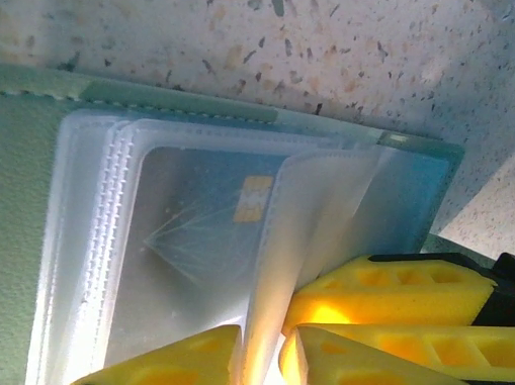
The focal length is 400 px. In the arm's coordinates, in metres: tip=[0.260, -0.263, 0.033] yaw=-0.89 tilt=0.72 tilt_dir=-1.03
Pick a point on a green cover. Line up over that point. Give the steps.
Green cover: pixel (16, 106)
Where the gripper would land: (230, 309)
Error right in the image ≈ -0.030 m
Error up in the image ≈ 0.059 m
Image right, in the arm's axes = (cos(yaw), sin(yaw)) = (cos(-0.89), sin(-0.89)) = (0.629, -0.777)
Image up, in the arm's axes = (-sin(yaw), cos(yaw)) = (0.777, 0.629)
Move = error right · image right + error up · image up = -0.030 · (0.629, -0.777) + 0.059 · (0.777, 0.629) = (0.027, 0.060) m
Goal = tip + move = (0.260, -0.263) + (0.027, 0.060) = (0.287, -0.203) m
Distance to move = √(0.027² + 0.060²) = 0.066 m
Lined up already (within 0.02 m)? 0.066 ≥ 0.02, so no
